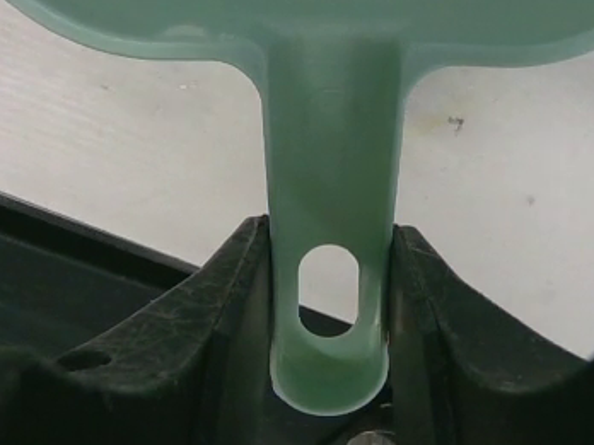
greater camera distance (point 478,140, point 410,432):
Point 478,140.
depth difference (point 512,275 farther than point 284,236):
12.6 centimeters.
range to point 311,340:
14.6 centimeters.
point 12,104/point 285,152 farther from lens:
Point 12,104.
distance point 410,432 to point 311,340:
5.4 centimeters.
